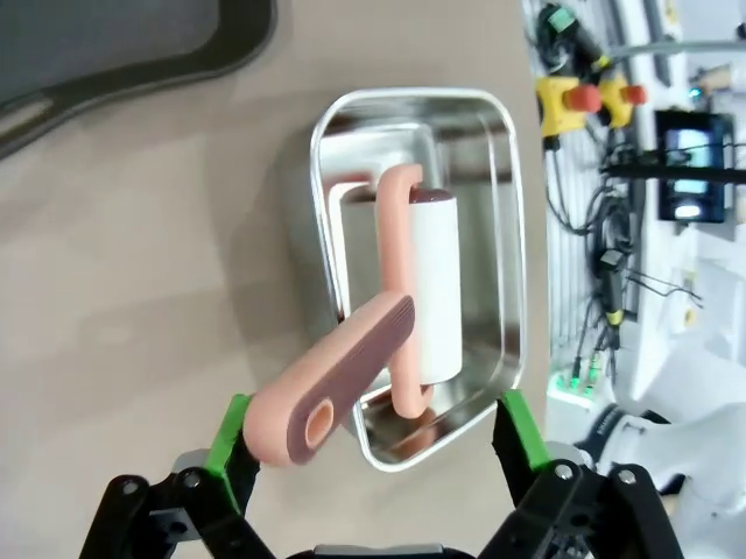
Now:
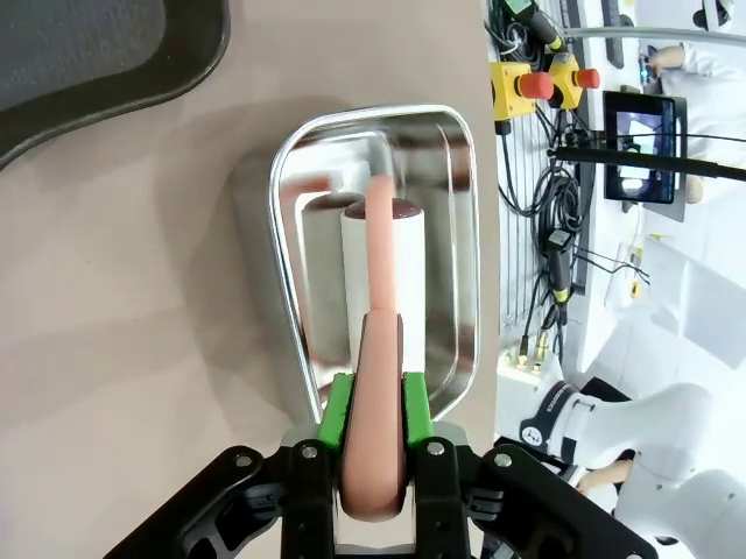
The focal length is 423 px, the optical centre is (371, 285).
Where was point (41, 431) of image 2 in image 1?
[71, 392]
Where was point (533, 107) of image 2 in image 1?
[582, 123]
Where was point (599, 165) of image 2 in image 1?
[650, 185]
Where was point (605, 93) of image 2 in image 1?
[655, 112]
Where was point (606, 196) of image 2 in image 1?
[658, 217]
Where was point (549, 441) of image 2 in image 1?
[598, 466]
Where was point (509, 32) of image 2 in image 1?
[556, 49]
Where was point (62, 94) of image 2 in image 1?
[119, 71]
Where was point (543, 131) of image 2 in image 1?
[594, 149]
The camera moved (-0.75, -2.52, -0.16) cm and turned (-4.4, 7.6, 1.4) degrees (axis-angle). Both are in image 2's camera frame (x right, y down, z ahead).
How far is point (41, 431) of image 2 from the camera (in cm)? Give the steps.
In image 1: (71, 392)
Lens distortion: too large to triangulate
Depth ≈ 14.5 cm
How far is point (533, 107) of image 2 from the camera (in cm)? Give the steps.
In image 1: (582, 123)
Lens distortion: too large to triangulate
Depth ≈ 52.9 cm
